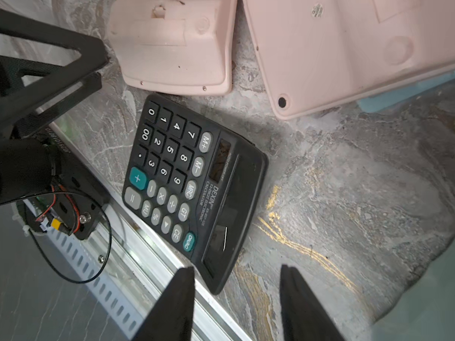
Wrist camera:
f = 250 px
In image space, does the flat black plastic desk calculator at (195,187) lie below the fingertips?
no
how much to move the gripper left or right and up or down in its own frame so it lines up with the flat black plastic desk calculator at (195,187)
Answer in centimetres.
4.0 cm left, then 4.8 cm down
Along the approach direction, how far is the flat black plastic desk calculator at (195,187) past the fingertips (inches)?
roughly 4.6 in
